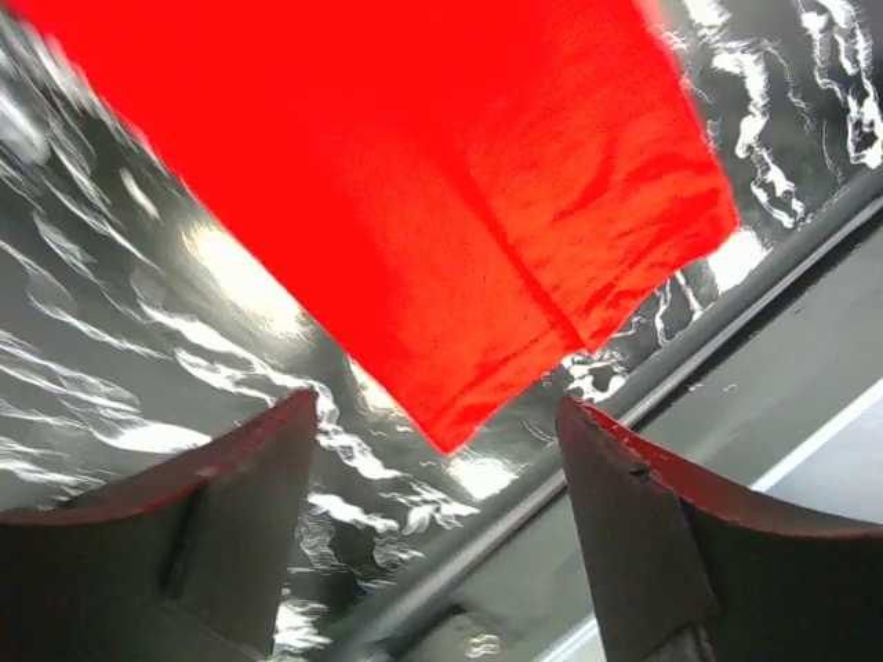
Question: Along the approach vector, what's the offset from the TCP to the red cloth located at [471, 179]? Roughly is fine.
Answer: 14 centimeters more.

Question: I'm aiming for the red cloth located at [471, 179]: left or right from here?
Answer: Going by the photo, right.

